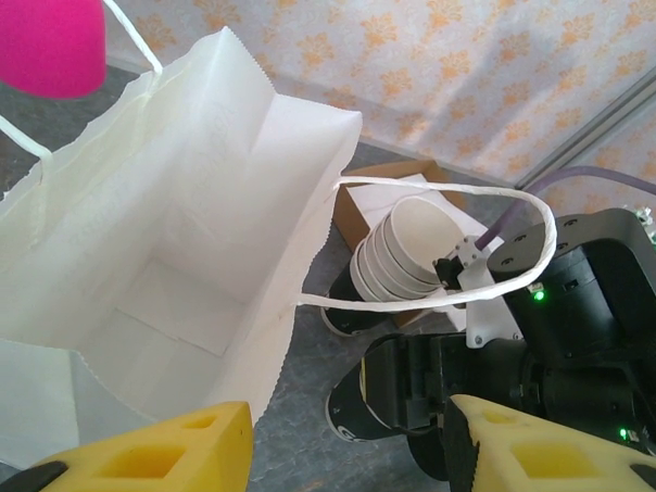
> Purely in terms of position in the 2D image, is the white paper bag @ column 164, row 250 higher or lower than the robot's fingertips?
higher
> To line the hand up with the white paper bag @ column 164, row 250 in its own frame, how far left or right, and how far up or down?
left 0.183 m, then down 0.103 m
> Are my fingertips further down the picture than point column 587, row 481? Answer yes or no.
no
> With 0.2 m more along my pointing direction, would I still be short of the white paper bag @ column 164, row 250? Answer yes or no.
yes
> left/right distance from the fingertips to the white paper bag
left 0.183 m
